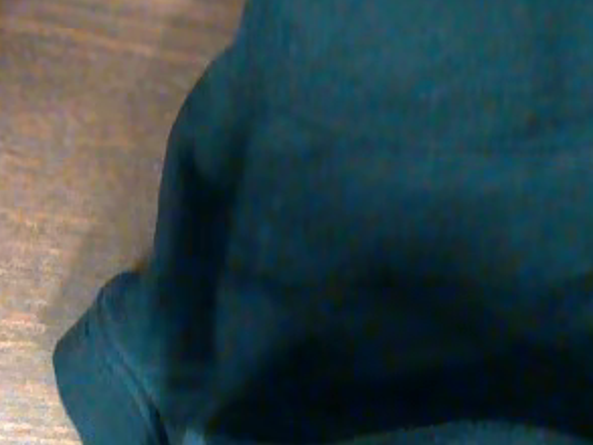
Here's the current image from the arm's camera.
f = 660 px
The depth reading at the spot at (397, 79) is 0.176 metres.
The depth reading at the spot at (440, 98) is 0.176 metres.
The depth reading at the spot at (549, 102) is 0.175 metres.
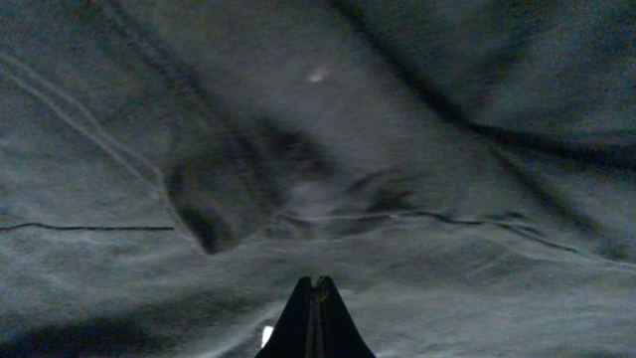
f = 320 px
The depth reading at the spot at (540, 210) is 0.105 metres.
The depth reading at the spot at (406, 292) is 0.123 metres.
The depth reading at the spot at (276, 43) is 0.080 metres.
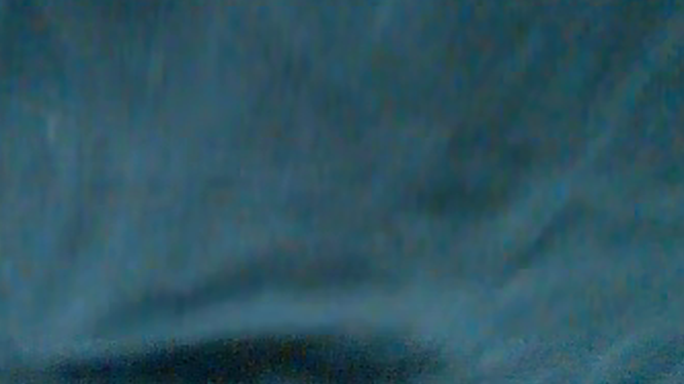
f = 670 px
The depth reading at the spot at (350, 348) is 0.167 metres.
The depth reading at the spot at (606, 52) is 0.157 metres.
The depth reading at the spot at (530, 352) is 0.185 metres.
